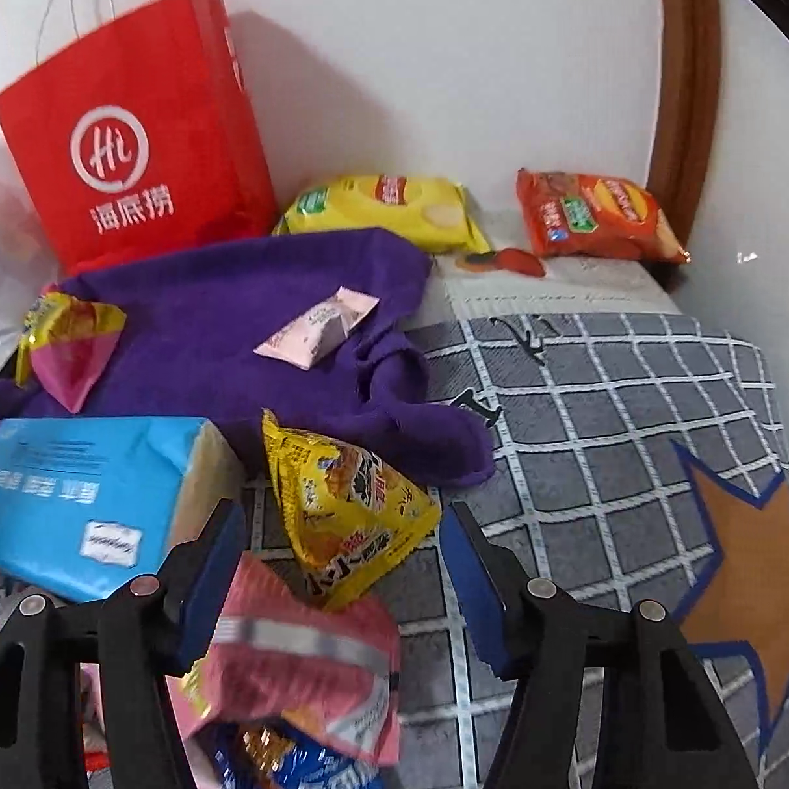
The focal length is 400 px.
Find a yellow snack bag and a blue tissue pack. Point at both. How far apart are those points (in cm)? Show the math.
Yellow snack bag: pixel (347, 510), depth ~ 12.5 cm
Blue tissue pack: pixel (74, 504), depth ~ 13.2 cm
Gap in the image plane ~ 11.0 cm
Depth gap = 13.2 - 12.5 = 0.7 cm
Straight-line distance = sqrt(gap in the image plane**2 + depth gap**2) = sqrt(11.0**2 + 0.7**2) = 11.0 cm
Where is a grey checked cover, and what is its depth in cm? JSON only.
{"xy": [626, 419], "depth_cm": 19.0}
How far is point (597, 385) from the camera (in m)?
0.208
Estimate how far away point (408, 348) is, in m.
0.195
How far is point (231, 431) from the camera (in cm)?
17.8
